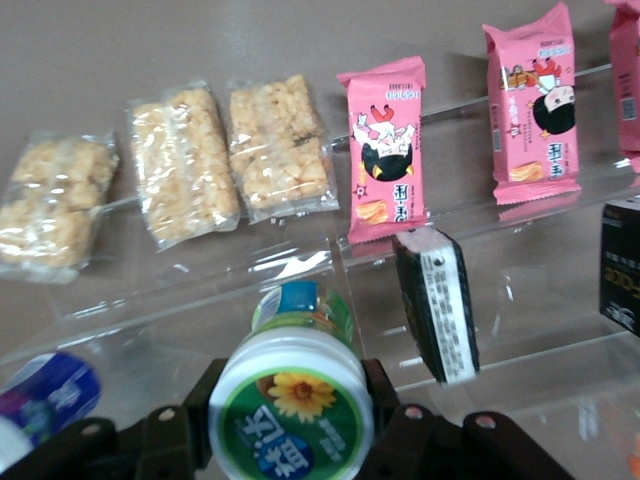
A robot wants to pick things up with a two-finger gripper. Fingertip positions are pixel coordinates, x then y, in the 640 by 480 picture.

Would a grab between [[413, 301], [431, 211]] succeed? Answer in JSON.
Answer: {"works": false, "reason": "finger_hits_object"}

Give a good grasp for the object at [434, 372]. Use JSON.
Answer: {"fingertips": [[385, 309], [474, 287]]}

